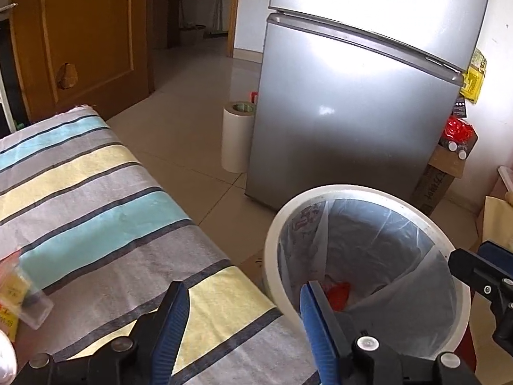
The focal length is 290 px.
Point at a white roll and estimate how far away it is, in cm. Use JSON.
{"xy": [236, 137], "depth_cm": 100.8}
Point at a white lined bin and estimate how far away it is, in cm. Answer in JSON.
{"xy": [272, 246], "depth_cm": 27.7}
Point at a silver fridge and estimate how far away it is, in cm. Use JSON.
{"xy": [368, 71], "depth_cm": 54.9}
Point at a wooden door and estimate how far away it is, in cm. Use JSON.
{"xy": [81, 0], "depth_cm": 84.5}
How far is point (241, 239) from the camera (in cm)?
88.8
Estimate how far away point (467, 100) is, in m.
0.84
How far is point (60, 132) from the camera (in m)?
0.32
